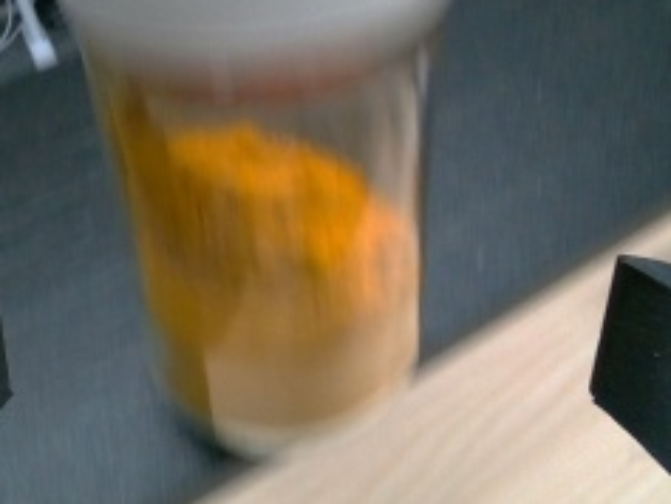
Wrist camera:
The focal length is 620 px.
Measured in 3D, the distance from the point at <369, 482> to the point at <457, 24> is 0.240 m.
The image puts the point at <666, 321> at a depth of 0.090 m.
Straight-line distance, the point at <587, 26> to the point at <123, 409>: 0.263 m.
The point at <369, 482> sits 0.342 m from the camera.
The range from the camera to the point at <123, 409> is 0.181 m.
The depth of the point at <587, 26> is 0.301 m.
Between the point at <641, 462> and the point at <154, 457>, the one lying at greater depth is the point at <641, 462>.
